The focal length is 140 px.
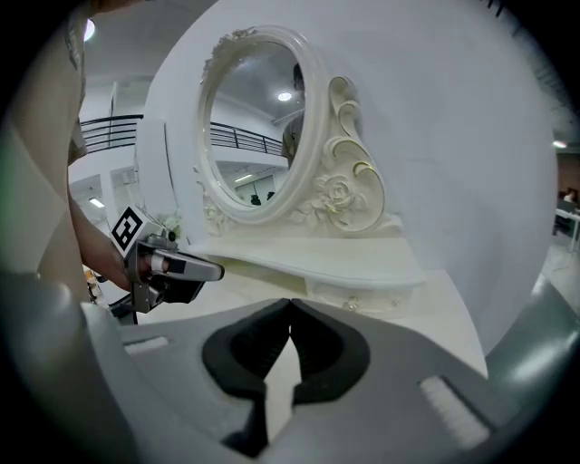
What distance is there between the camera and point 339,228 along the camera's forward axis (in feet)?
0.944

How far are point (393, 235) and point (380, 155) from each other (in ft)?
0.532

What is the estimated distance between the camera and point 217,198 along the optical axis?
1.535ft

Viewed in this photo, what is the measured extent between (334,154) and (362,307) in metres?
0.273

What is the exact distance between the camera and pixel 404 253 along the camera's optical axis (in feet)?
0.606

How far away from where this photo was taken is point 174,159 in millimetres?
757

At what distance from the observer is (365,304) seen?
0.573 ft

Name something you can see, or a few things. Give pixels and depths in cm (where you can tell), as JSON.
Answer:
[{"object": "raised shelf", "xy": [363, 258], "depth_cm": 20.2}, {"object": "oval mirror", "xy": [257, 126]}]

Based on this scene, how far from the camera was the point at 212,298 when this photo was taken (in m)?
0.311

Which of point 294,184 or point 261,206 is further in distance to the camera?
point 261,206

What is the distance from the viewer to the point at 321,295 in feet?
0.730

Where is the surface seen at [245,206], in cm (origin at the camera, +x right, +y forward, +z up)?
(-15.3, 43.9, 8.2)

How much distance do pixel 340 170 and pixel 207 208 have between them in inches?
21.36

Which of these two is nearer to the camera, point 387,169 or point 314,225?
point 387,169

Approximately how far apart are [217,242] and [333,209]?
437 millimetres

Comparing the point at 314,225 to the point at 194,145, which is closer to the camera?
the point at 314,225

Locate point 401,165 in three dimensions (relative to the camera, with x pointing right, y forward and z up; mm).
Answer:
(214, 209, 128)

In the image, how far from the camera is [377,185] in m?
0.220
